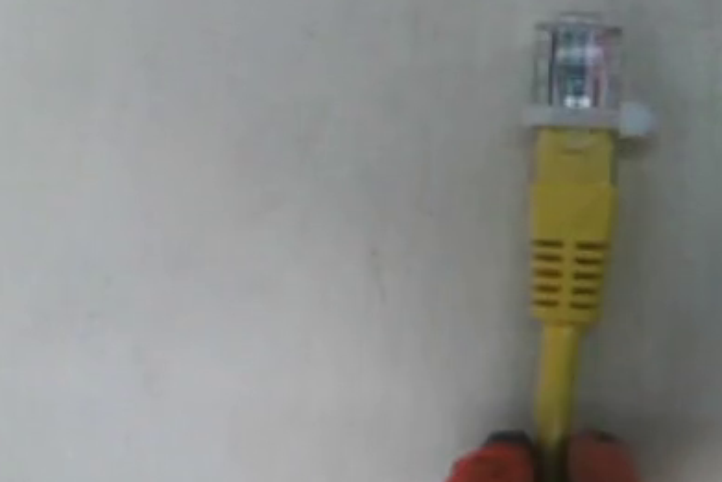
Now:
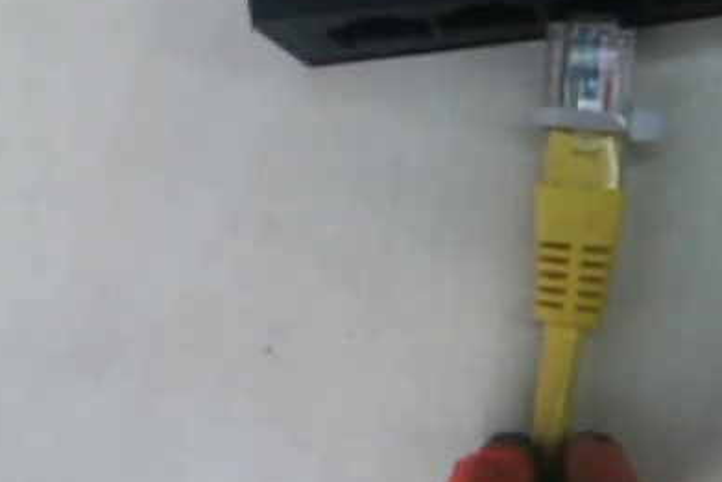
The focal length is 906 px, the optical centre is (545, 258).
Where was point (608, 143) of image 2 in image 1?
moved
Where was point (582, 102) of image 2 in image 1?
moved
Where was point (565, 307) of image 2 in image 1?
moved
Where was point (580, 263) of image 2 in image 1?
moved
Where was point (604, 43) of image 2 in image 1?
moved
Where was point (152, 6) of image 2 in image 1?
out of view
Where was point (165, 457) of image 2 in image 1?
out of view
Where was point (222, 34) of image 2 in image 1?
out of view
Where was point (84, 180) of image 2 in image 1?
out of view
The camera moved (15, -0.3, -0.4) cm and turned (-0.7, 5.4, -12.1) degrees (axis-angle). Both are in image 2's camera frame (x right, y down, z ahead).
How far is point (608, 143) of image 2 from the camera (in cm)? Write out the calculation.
Match in image 1: it moved, so can't triangulate
Estimated depth: about 11.1 cm
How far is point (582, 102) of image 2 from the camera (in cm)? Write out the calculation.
Match in image 1: it moved, so can't triangulate
Estimated depth: about 11.1 cm
